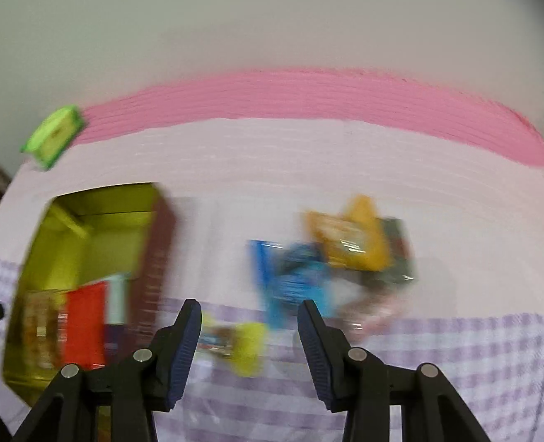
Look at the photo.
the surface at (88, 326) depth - 0.163m.
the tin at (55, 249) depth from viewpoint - 0.227m.
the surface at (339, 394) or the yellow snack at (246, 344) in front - The surface at (339, 394).
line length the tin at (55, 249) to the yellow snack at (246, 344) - 0.258m.
